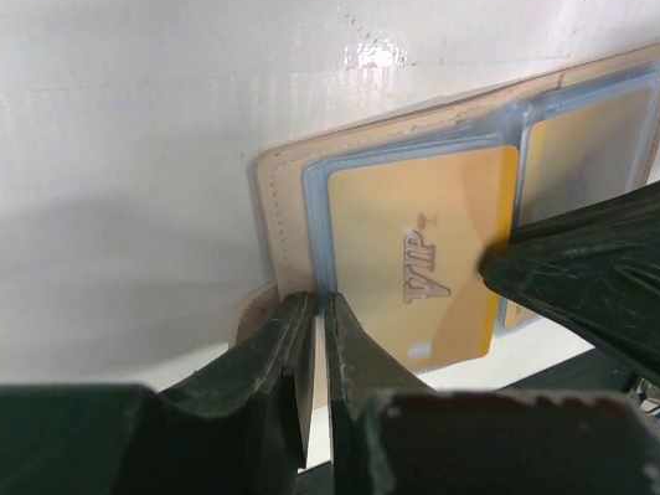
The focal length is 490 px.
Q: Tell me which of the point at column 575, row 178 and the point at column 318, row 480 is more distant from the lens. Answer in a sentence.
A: The point at column 318, row 480, it's more distant.
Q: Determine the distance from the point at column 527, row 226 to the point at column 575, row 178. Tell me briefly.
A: Around 3.2 cm, point to point.
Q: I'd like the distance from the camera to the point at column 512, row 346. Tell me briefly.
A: About 23.5 cm.
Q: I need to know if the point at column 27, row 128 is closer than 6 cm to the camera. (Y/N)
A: N
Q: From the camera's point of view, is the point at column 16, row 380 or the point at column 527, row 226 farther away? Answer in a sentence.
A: The point at column 527, row 226 lies farther out.
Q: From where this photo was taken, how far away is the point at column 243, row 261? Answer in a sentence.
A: The camera is 13.5 cm from the point at column 243, row 261.
